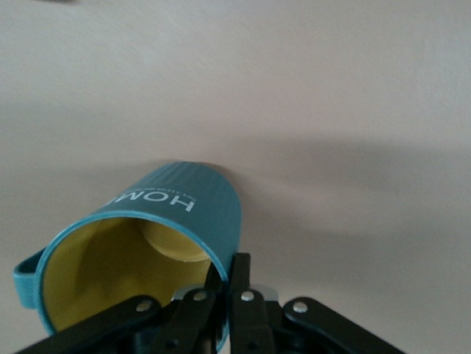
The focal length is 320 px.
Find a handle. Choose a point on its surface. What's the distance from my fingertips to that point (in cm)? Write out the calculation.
Where the fingertips would meet: pixel (233, 273), depth ≈ 16.4 cm
Handle: pixel (25, 270), depth ≈ 15.0 cm
Forward = object depth - fingertip depth = 15.0 - 16.4 = -1.4 cm
Right of the fingertips ≈ -9.8 cm
Down from the fingertips ≈ -0.6 cm
Distance = √(forward² + right² + down²) = √((-1.4)² + (-9.8)² + (-0.6)²) = 9.9 cm
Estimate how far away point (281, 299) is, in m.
0.252
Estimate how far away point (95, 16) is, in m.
0.210
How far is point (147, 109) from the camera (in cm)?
22.3
